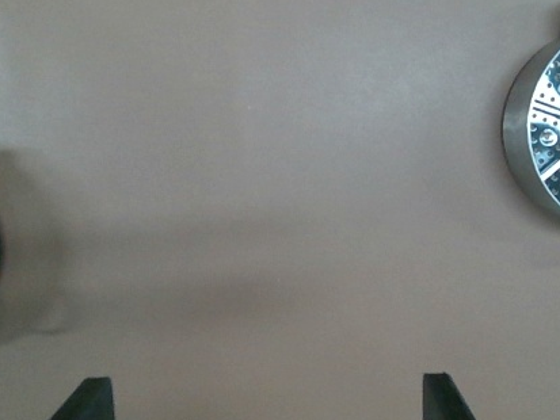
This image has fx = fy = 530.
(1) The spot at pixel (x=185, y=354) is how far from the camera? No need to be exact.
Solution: 27 inches
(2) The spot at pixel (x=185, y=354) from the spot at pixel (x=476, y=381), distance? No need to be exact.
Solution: 15 inches
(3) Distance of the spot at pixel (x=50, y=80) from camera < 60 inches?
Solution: yes
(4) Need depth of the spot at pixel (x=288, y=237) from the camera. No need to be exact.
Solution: 26 inches
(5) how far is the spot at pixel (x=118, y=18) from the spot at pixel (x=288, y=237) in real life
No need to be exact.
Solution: 13 inches
